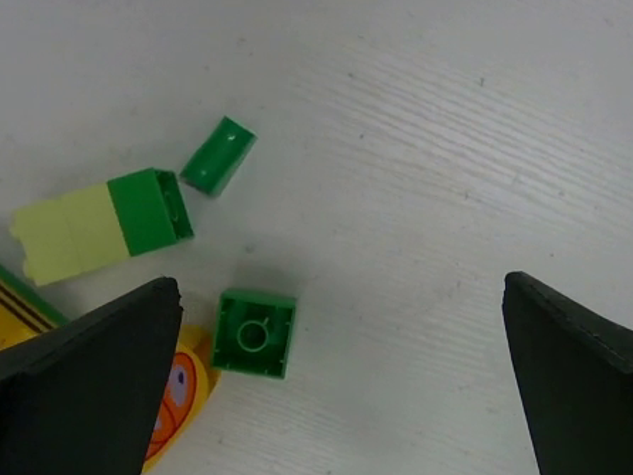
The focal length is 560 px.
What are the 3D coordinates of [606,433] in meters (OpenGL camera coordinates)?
(0.046, -0.031, -0.085)

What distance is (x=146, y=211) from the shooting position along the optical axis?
22.7 centimetres

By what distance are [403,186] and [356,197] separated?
2.2cm

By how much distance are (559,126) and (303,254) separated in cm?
13.4

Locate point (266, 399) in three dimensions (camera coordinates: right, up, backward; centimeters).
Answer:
(-2.3, -7.4, -26.3)

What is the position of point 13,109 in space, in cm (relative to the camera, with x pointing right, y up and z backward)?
(-13.4, 5.7, -25.5)

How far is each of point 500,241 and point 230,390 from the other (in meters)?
0.142

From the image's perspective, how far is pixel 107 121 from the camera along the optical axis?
0.255 m

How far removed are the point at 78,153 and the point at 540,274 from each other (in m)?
0.218

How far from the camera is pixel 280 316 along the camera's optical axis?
9.49 inches

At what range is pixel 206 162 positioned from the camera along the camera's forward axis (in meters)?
0.241

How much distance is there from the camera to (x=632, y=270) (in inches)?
10.12

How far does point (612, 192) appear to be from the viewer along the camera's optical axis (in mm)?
255

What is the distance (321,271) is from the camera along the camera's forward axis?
0.259 m

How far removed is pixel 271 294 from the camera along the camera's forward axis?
260 mm

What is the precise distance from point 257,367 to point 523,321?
0.454 ft

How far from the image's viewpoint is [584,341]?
94 millimetres

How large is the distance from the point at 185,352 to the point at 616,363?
0.587ft
